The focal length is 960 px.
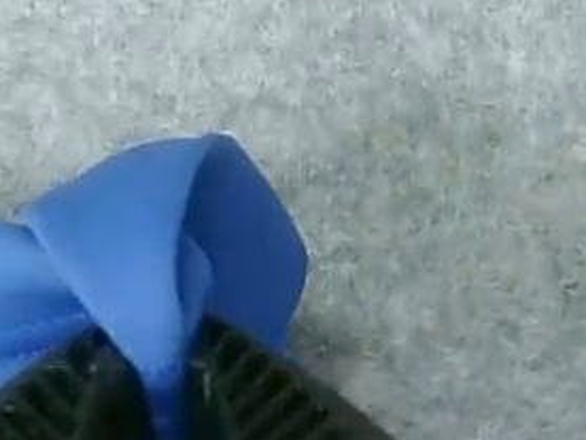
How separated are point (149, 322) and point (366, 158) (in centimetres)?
8.7

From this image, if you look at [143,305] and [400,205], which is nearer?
[143,305]

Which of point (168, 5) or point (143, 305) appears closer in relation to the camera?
point (143, 305)

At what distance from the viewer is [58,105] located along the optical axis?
0.679 ft

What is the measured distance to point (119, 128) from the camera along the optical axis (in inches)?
8.07

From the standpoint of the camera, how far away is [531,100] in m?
0.20

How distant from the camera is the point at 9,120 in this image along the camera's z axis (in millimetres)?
207

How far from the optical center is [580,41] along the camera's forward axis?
203 millimetres

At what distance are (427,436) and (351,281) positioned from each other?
33mm

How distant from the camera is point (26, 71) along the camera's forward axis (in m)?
0.21

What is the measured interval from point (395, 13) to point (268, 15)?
0.03m

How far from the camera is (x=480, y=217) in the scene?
7.77 inches

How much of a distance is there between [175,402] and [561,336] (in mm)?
94

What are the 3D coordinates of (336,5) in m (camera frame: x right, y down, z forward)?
(0.009, -0.046, 0.207)

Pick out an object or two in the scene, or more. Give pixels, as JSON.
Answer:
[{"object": "blue shirt", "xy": [173, 222]}]

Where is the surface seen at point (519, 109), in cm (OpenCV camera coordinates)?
(4.6, -2.3, 20.1)

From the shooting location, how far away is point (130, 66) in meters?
0.21
